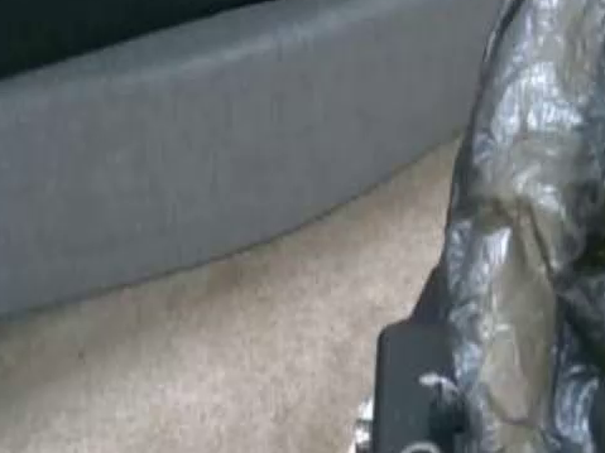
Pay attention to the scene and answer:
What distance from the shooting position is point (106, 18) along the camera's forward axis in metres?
0.497

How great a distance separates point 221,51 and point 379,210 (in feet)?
0.703

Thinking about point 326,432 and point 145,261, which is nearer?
point 326,432

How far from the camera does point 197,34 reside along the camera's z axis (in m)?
0.528

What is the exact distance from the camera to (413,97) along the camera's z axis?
0.653 metres

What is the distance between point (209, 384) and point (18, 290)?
0.577 feet

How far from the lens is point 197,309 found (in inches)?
22.70

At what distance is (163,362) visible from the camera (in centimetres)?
53.9

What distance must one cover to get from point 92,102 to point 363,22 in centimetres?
23.8

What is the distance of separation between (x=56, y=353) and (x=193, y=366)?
11.7cm

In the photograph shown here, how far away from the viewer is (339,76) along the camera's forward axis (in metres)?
0.587

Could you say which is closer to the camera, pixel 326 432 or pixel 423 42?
pixel 326 432

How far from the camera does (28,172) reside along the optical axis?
509 millimetres

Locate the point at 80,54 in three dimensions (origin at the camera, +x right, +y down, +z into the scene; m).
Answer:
(-0.163, -0.094, 0.501)

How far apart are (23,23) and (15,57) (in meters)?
0.021

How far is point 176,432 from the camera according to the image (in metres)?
0.495

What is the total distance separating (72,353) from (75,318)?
1.29 inches

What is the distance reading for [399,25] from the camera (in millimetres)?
602

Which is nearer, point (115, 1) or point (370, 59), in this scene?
point (115, 1)

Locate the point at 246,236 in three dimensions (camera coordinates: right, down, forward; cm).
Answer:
(-5.1, 0.9, 61.4)

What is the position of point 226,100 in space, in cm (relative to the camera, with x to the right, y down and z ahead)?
(-6.1, -7.8, 54.2)
